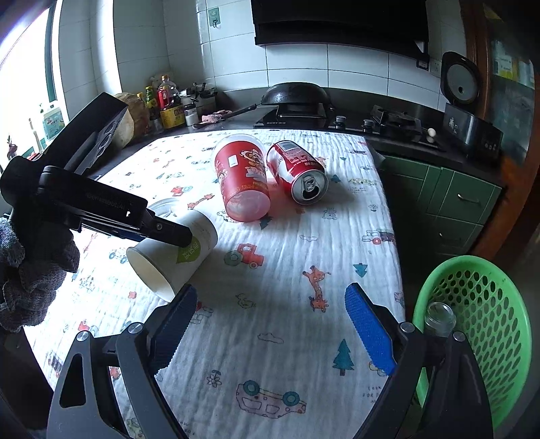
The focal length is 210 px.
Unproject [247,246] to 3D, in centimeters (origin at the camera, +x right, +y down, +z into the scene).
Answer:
(-2.6, 1.9, 24.3)

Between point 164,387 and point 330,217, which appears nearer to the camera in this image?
point 164,387

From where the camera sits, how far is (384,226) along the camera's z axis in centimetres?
24.9

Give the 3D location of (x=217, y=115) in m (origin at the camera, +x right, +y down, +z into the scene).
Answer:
(-0.237, -0.526, 0.835)

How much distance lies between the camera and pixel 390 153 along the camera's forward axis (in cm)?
57.2

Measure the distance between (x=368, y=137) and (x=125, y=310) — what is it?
0.749 metres

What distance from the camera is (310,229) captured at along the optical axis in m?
0.256

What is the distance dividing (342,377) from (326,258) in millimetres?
126

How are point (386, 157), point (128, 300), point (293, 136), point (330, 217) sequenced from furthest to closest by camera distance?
1. point (386, 157)
2. point (293, 136)
3. point (330, 217)
4. point (128, 300)

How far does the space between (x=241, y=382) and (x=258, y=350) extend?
33mm

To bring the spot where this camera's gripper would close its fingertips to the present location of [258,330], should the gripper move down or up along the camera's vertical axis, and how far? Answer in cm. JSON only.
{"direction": "down", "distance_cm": 5.1}

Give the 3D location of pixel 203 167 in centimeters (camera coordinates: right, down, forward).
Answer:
(-14.3, -13.6, 42.2)

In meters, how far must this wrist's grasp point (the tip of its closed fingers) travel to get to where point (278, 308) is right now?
0.064

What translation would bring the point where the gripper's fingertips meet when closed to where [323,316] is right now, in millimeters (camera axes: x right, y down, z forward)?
(48, 41, 43)

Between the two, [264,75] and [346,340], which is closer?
[346,340]

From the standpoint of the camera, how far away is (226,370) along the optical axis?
0.459 feet

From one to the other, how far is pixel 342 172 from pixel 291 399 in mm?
359

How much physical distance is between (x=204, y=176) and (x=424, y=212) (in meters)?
0.789

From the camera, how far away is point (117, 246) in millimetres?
257

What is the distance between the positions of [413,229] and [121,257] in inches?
37.39

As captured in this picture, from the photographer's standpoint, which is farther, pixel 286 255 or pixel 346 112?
pixel 346 112

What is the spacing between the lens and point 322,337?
0.513 feet

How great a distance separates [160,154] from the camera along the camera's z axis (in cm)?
55.1

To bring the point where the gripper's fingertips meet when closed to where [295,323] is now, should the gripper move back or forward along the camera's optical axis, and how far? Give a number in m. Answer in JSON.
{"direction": "forward", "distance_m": 0.040}

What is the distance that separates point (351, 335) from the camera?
15.4cm

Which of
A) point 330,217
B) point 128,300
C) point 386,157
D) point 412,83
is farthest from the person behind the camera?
point 412,83

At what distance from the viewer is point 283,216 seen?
0.277 m
